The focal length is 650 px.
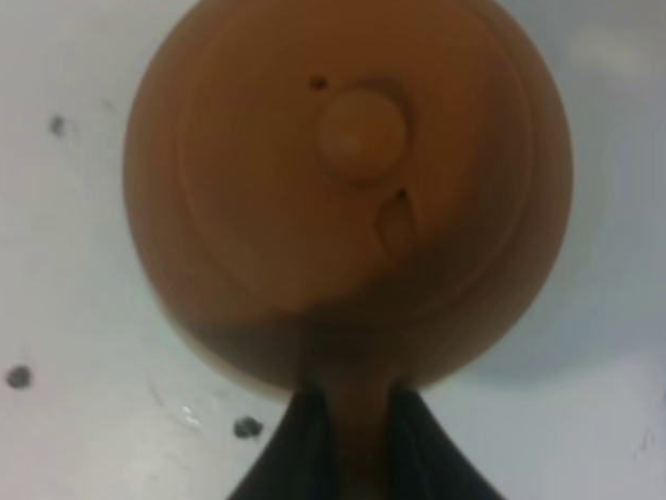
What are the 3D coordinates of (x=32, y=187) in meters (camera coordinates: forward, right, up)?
(0.180, -0.082, 0.017)

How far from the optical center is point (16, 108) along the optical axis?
180 mm

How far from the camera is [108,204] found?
0.593 feet

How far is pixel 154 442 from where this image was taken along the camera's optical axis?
0.603ft

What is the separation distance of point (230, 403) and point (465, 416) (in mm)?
67

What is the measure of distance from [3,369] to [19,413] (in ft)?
0.043

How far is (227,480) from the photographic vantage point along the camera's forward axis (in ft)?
0.606

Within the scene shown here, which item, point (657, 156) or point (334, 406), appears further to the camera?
point (657, 156)

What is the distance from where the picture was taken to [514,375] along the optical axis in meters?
0.187

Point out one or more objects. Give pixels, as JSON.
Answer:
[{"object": "round reddish-brown clay teapot", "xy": [348, 188]}]

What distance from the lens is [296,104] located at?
0.486 ft

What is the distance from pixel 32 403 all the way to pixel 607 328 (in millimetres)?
162

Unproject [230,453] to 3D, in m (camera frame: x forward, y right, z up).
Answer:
(0.184, -0.029, -0.057)

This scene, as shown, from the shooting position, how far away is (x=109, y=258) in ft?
0.595

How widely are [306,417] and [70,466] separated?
0.112 m

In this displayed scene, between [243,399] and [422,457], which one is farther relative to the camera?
[243,399]

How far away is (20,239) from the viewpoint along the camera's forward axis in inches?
7.12
